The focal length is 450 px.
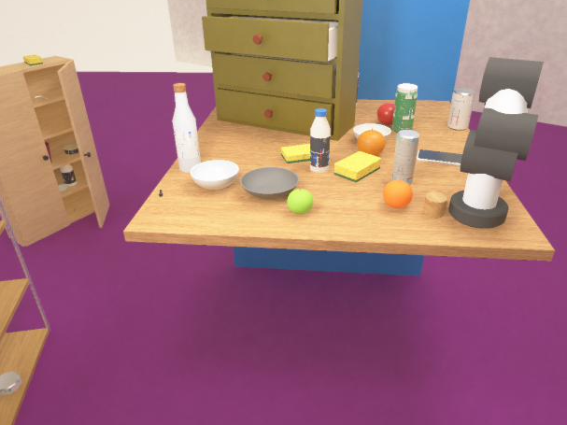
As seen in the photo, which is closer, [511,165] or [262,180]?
[511,165]

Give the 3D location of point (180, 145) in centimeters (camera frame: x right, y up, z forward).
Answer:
(-27.2, 17.8, 118.2)

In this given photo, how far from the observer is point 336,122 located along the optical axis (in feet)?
4.487

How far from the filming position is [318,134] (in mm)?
1151

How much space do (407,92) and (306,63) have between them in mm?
325

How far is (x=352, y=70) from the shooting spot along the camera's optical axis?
1.370 m

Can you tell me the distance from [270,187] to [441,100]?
95.4 cm

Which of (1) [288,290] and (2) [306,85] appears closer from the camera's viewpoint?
(2) [306,85]

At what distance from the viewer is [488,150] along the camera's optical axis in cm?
89.3

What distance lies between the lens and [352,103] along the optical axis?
4.727ft

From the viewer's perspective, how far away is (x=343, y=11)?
120.4 cm

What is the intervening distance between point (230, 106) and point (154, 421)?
43.62 inches

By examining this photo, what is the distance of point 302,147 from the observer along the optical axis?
4.247 feet

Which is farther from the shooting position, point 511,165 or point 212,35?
point 212,35

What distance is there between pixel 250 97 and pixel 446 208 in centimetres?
73.9

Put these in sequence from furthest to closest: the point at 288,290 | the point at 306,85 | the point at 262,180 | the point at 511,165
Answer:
1. the point at 288,290
2. the point at 306,85
3. the point at 262,180
4. the point at 511,165

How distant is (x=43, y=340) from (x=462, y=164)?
5.730 feet

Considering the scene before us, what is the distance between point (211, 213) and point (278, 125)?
0.533 meters

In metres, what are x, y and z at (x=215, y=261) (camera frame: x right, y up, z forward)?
(-0.351, -0.250, 2.300)

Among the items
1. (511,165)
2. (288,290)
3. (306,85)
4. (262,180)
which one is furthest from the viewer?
(288,290)

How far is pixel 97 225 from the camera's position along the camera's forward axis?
2612 millimetres

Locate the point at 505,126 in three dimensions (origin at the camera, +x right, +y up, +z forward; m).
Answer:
(0.431, 0.166, 0.865)

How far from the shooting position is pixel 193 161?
121.0cm
